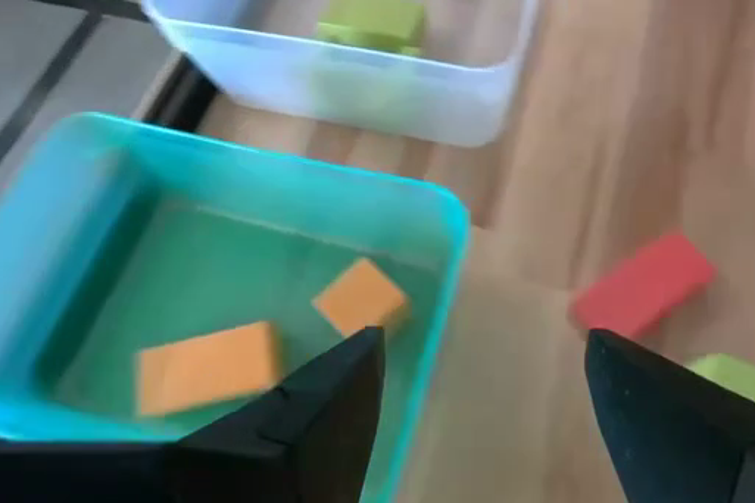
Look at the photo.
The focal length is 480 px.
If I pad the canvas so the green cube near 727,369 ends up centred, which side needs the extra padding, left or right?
Right
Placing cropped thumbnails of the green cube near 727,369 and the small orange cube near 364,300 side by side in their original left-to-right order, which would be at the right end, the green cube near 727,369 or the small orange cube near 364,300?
The green cube
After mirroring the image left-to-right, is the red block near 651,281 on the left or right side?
Left
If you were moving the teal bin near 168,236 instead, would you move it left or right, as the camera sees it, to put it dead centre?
Right
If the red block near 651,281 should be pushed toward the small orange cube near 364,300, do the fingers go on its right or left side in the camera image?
Right
